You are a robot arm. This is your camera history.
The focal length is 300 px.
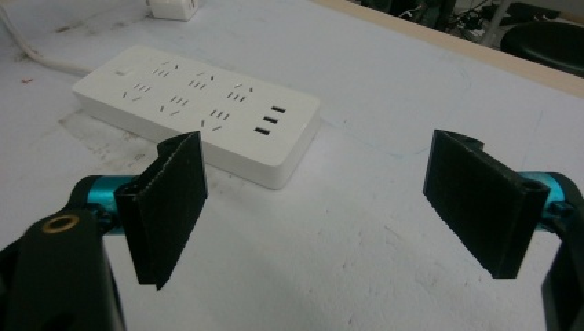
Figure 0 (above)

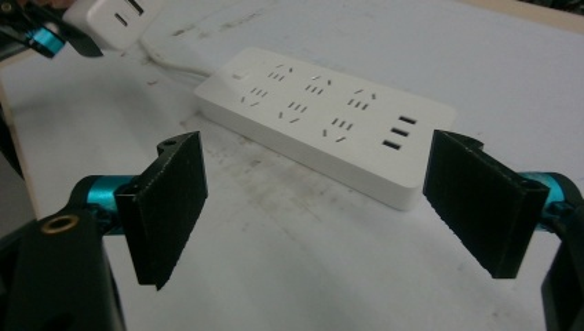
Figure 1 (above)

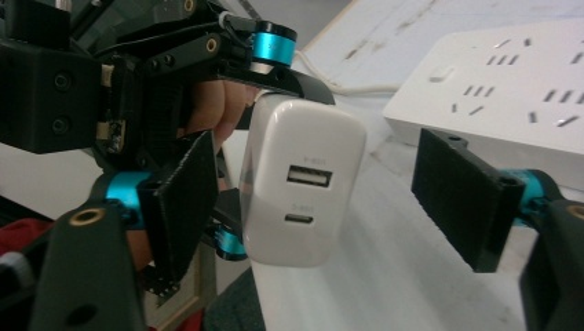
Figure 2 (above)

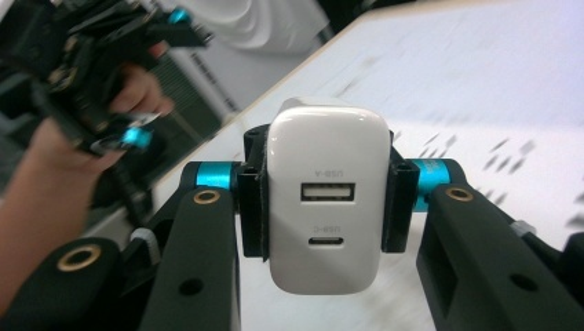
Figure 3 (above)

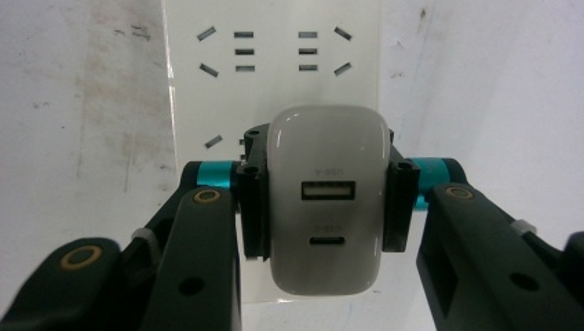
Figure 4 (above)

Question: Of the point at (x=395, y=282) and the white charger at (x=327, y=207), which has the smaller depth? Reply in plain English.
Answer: The white charger at (x=327, y=207) is closer to the camera.

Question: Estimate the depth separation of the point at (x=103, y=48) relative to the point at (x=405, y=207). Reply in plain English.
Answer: Approximately 6.1 cm.

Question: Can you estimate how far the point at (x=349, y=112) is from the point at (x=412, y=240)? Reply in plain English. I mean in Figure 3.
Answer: About 14.0 cm, straight-line.

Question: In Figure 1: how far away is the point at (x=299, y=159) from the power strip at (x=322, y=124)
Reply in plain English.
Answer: My estimate is 3.4 cm.

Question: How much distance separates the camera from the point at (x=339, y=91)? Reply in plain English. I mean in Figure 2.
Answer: Depth: 34.1 cm.

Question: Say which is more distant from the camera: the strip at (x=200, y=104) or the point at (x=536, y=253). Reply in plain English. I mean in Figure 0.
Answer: The strip at (x=200, y=104) sits farther back.

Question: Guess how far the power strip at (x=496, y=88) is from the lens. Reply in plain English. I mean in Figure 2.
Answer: Roughly 16.9 cm from the viewpoint.

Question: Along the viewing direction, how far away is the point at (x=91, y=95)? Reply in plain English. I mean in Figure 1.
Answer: Somewhere near 35.2 cm.

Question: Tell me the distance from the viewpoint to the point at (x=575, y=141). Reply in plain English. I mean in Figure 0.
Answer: The point at (x=575, y=141) sits about 26.9 cm away.

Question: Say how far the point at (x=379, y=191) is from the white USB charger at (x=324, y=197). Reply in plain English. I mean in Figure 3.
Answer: I'd say 1.5 cm.

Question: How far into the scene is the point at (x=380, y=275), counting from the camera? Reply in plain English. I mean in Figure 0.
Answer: 19.3 cm from the camera.

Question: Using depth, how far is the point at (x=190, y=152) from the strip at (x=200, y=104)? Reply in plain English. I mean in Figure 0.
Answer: They're about 16.8 cm apart.

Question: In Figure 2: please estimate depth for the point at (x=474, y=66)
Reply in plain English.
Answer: That's 19.1 cm.

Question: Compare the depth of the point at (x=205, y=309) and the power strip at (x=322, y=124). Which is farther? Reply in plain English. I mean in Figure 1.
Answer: My answer is the power strip at (x=322, y=124).

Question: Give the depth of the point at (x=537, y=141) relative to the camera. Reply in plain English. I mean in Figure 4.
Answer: The point at (x=537, y=141) sits about 16.9 cm away.

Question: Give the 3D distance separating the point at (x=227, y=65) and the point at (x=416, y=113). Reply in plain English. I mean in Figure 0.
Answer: About 21.2 cm.

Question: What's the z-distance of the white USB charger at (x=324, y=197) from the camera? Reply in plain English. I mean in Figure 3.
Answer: Looks like 8.1 cm.

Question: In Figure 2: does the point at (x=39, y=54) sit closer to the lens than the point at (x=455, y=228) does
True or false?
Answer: false

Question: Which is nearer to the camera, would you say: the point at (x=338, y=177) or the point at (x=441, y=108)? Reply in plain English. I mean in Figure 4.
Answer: The nearer one is the point at (x=338, y=177).

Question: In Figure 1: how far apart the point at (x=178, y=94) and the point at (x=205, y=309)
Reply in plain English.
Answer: That's roughly 23.3 cm.

